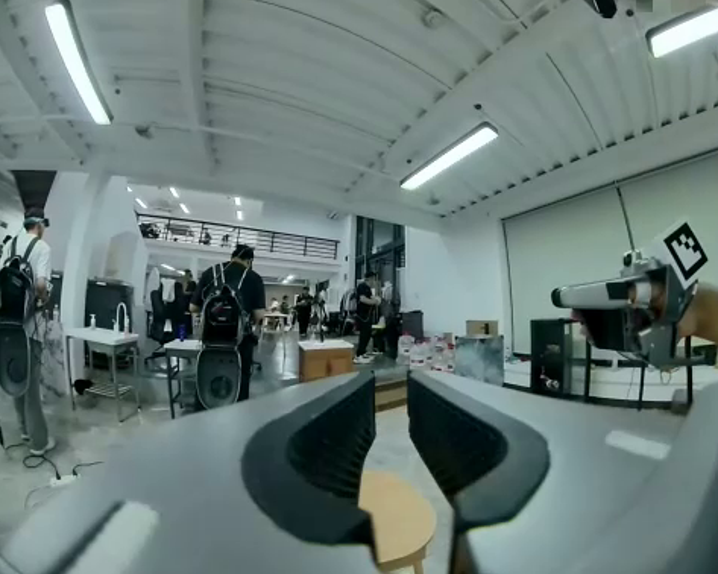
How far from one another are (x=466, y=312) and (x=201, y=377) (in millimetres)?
3648

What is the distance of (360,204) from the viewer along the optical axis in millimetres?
3329

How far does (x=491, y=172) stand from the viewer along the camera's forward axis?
2418 millimetres

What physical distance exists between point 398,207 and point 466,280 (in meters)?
1.725

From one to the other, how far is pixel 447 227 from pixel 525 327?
2.292 m

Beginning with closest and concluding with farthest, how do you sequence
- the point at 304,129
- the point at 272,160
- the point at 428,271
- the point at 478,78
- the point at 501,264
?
the point at 478,78
the point at 304,129
the point at 272,160
the point at 501,264
the point at 428,271

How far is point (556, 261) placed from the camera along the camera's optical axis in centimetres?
239.9

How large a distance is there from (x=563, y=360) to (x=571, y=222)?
1.814m

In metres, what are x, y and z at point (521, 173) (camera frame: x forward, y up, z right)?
(2.325, 1.485, 2.126)

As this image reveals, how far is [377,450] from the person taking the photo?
180.1 cm

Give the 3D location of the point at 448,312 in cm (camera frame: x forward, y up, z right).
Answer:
(398.2, -48.5, 162.9)

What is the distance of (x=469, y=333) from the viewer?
3.418 meters

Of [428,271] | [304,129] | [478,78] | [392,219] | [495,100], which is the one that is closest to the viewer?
[478,78]

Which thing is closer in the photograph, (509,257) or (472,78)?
(472,78)

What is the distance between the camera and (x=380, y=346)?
4768 millimetres

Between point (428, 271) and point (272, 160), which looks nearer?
point (272, 160)

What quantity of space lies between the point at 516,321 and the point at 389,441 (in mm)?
2484

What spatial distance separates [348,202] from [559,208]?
10.044 feet

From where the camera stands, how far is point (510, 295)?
3032mm

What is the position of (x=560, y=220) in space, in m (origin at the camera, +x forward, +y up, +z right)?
(2.294, 0.855, 2.721)

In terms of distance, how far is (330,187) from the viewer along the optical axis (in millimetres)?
3106

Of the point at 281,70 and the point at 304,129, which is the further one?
the point at 304,129

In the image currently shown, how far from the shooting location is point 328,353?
2.697 meters
